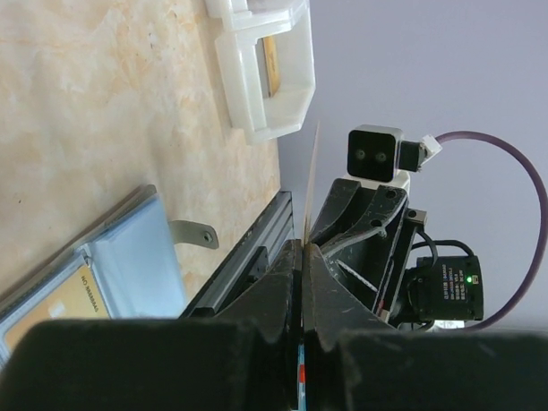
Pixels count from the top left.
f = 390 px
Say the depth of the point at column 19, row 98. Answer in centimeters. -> 19.1
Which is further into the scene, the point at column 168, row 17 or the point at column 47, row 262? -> point at column 168, row 17
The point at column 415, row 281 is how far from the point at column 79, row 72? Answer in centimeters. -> 29.1
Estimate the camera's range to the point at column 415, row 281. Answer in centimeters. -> 32.7
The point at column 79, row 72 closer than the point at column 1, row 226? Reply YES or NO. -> NO
